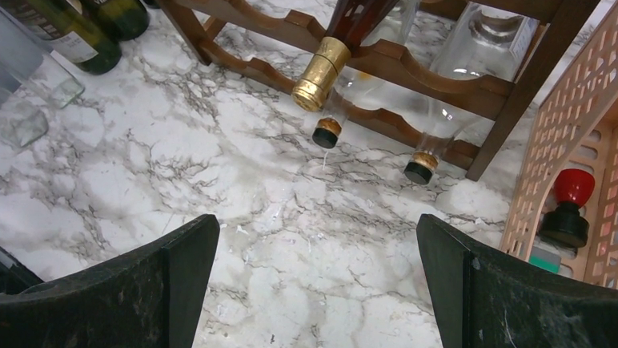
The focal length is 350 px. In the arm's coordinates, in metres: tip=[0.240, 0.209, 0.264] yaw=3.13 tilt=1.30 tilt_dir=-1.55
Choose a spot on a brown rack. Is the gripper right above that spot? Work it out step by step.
Brown rack: pixel (559, 3)
Where the gripper would land: (360, 289)
Gap right in the picture ≈ 0.131 m
Gap up in the picture ≈ 0.118 m
Picture right, in the arm's axes = (cos(yaw), sin(yaw)) = (cos(3.13), sin(3.13)) = (-1.000, 0.012)
Picture up, in the arm's axes = (-sin(yaw), cos(yaw)) = (-0.012, -1.000)
Move = gap right × picture right + gap up × picture up = 0.131 × (-1.000, 0.012) + 0.118 × (-0.012, -1.000) = (-0.132, -0.116) m
New position = tip + move = (0.240, 0.209) + (-0.132, -0.116) = (0.108, 0.093) m
Length of the move = √((-0.132)² + (-0.116)²) = 0.176 m
Lined up (within 0.02 m)? 0.176 ≥ 0.02, so no
